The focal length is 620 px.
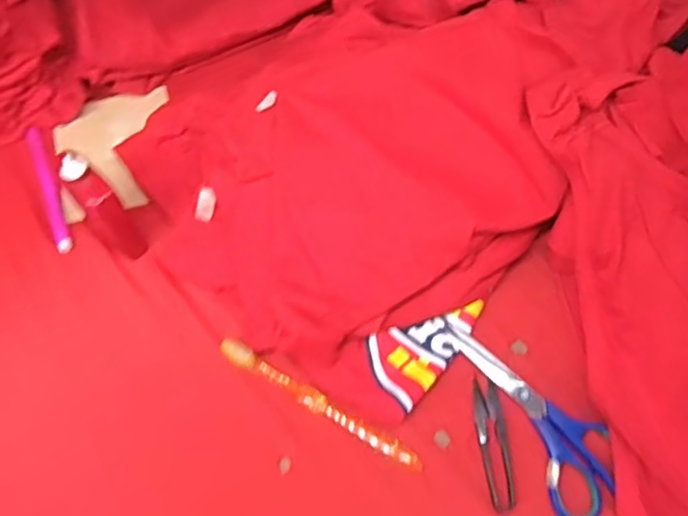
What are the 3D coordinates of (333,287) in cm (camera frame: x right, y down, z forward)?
(-0.7, 2.2, 46.2)

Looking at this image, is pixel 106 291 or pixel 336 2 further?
pixel 336 2

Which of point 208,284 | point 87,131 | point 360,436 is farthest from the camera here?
point 87,131

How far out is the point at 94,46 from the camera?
54.0 cm

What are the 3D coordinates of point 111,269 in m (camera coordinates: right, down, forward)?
(-0.195, 0.010, 0.536)

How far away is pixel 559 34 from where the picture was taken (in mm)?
477

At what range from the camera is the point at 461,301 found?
20.14 inches

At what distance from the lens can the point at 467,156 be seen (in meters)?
0.474

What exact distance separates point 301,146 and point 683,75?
297mm

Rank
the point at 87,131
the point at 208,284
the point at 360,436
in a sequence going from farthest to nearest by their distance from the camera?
1. the point at 87,131
2. the point at 208,284
3. the point at 360,436

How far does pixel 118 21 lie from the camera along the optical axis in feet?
1.759

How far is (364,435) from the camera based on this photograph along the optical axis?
472mm

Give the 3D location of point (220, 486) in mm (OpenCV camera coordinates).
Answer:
(-89, 165, 462)

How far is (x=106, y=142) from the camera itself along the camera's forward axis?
59.7cm

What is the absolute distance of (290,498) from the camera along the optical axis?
0.463 m

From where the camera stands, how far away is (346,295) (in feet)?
1.520

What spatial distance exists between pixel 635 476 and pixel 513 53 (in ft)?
1.089

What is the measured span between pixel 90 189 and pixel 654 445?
454mm

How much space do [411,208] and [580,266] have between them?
0.144 m

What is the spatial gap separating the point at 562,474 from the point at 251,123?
13.99 inches

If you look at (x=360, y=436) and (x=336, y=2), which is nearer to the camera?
(x=360, y=436)

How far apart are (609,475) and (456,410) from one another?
121mm

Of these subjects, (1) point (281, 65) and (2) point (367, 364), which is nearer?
(2) point (367, 364)
